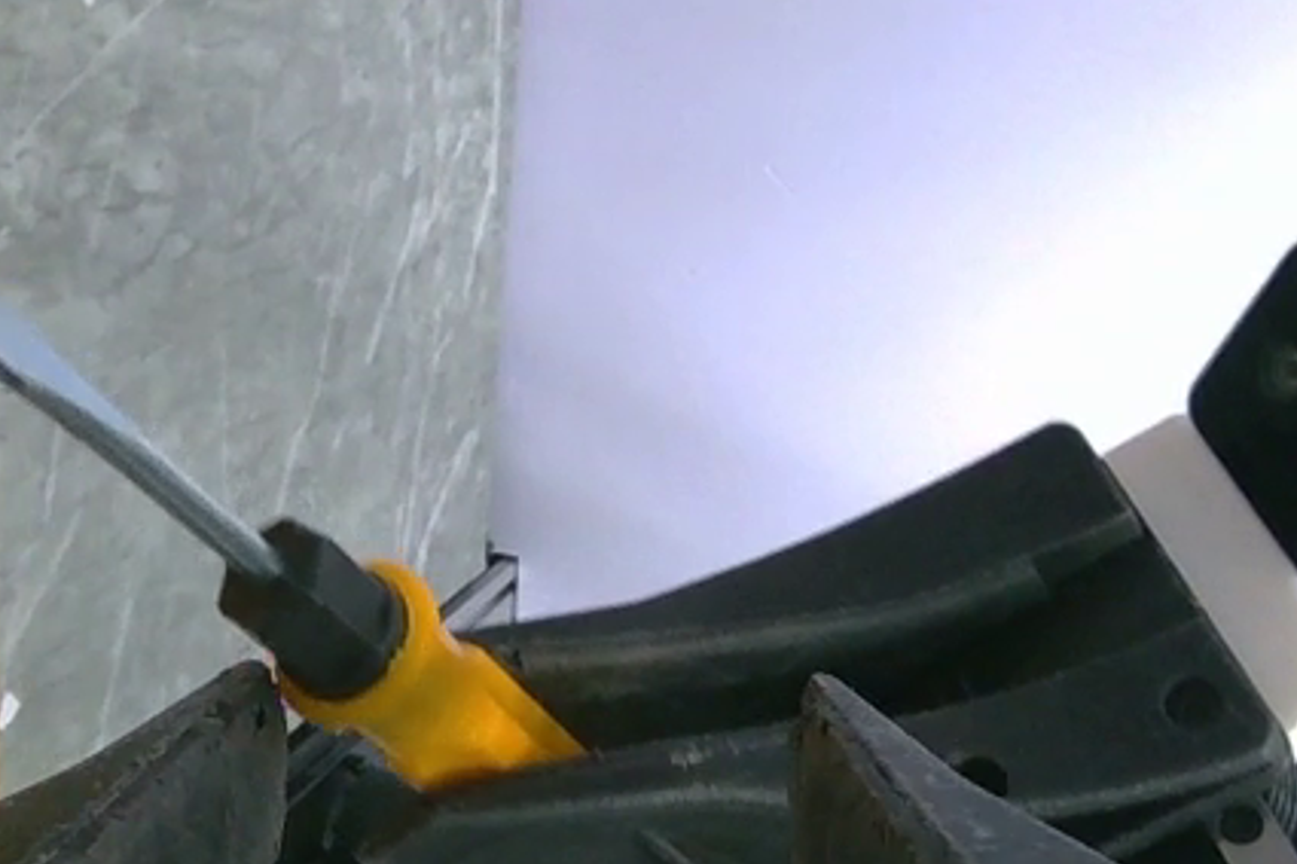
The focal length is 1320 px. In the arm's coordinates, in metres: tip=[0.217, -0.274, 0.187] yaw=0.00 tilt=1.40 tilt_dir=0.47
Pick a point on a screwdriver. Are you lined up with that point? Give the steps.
Screwdriver: at (379, 679)
Spot straight below the gripper: (464, 682)
Error right in the picture ≈ -0.013 m
Error up in the picture ≈ 0.007 m
Picture right, in the arm's axes = (cos(yaw), sin(yaw)) = (cos(0.00), sin(0.00)) = (1.000, 0.000)
Picture up, in the arm's axes = (-sin(yaw), cos(yaw)) = (0.000, 1.000)
Move = error right · picture right + error up · picture up = -0.013 · (1.000, 0.000) + 0.007 · (0.000, 1.000) = (-0.013, 0.007) m
Target = tip + move = (0.217, -0.274) + (-0.013, 0.007) = (0.204, -0.267) m
Length of the move = √((-0.013)² + 0.007²) = 0.015 m
Lined up (within 0.02 m)? 0.015 < 0.02, so yes
